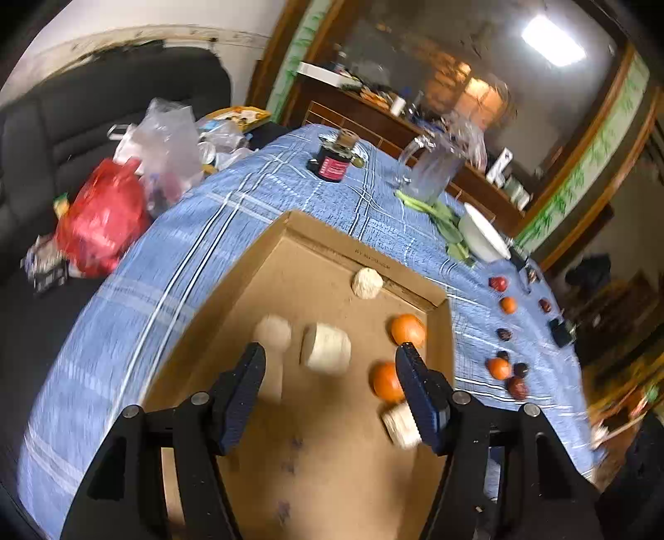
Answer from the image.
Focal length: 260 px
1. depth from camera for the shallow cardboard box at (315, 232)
26.4 cm.
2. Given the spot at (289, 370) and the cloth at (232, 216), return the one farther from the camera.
The cloth at (232, 216).
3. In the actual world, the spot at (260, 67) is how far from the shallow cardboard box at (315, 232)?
131.6 cm.
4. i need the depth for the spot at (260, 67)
95.5 cm.
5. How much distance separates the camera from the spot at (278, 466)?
13.5 cm.
